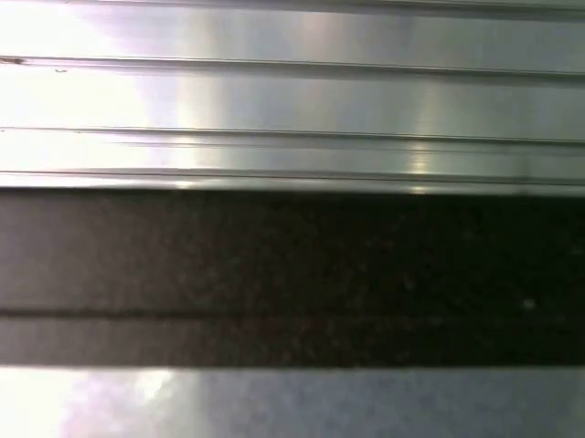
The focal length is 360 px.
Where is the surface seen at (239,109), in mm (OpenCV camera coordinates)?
(-30, -64, 200)

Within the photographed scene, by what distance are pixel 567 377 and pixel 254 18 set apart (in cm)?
25.5

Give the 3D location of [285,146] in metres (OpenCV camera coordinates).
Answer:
(-0.004, -0.044, 0.207)

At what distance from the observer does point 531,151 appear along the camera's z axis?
0.685 ft

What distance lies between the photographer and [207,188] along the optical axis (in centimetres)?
20.3

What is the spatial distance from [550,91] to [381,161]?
0.339 ft

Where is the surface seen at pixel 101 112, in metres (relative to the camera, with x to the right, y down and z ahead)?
(-0.107, -0.062, 0.200)

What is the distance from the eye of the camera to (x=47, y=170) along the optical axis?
20.2 cm

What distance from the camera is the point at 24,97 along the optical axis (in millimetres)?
199

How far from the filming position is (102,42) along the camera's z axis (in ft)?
0.656

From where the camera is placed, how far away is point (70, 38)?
0.655 feet

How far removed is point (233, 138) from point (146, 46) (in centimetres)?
7.1

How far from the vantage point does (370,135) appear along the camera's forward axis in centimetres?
20.3

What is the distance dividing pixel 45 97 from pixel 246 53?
11.5 cm

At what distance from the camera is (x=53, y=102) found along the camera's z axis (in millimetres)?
200

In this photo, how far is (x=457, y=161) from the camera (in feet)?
0.691

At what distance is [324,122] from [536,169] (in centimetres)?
13.0

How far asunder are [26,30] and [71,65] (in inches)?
1.20
